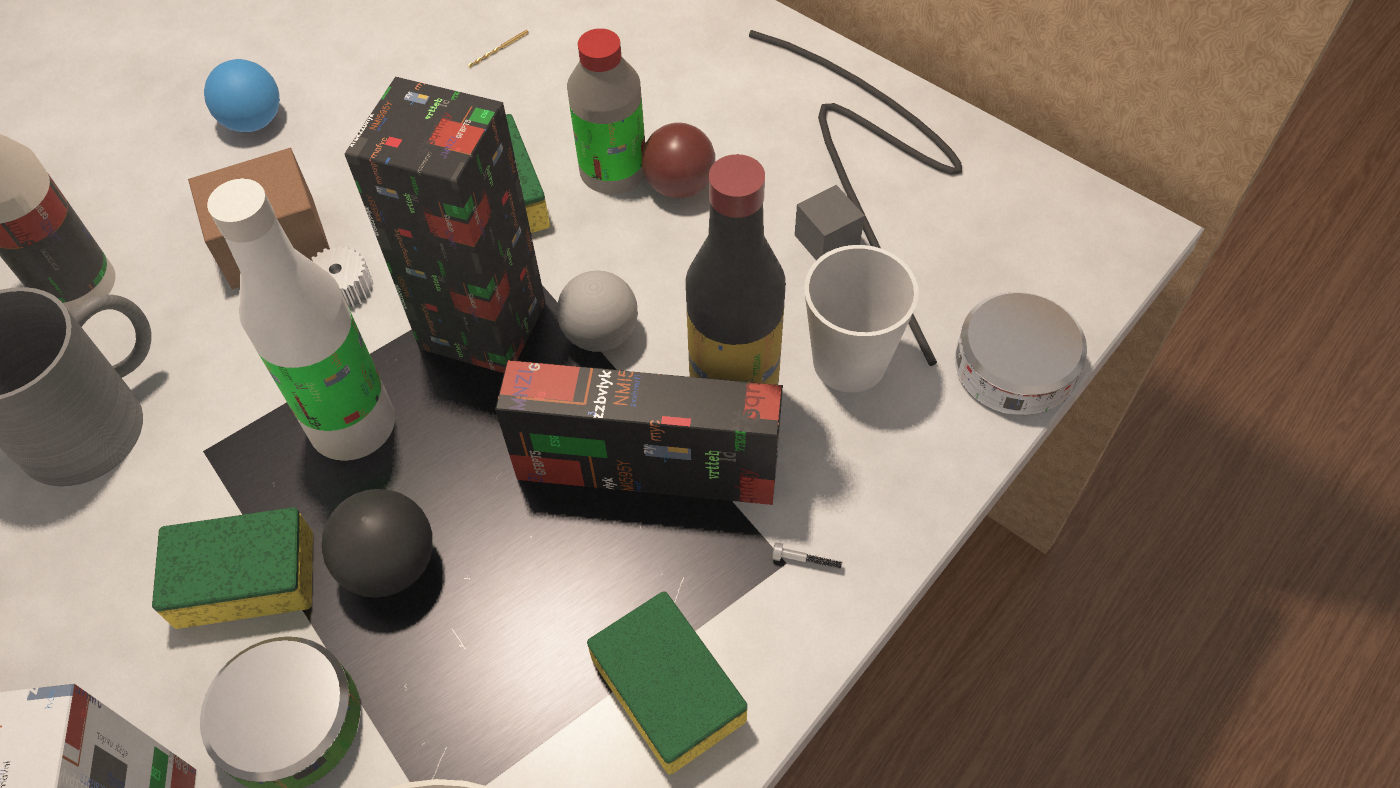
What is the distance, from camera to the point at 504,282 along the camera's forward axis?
0.79 metres

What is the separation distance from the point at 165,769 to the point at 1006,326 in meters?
0.59

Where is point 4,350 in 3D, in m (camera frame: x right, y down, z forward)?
(-0.460, -0.029, 0.792)

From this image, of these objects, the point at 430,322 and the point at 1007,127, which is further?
the point at 1007,127

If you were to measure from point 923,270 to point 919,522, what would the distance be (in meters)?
0.21

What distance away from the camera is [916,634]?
4.564 feet

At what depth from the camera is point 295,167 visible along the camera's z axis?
87.9 cm

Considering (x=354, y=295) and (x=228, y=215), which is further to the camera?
(x=354, y=295)

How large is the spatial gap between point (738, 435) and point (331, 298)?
253mm

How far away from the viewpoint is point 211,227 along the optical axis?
0.85 m

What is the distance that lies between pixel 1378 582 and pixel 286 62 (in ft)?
4.33

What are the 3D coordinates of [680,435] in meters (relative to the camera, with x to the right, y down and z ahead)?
(-0.012, 0.025, 0.725)

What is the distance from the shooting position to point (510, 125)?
92.3 centimetres

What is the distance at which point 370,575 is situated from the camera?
714 mm

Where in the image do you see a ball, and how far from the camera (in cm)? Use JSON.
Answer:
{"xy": [678, 160], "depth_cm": 88.6}

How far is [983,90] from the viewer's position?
0.99 metres

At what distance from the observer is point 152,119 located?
98.6cm

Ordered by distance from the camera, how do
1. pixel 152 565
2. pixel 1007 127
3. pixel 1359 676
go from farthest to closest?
1. pixel 1359 676
2. pixel 1007 127
3. pixel 152 565
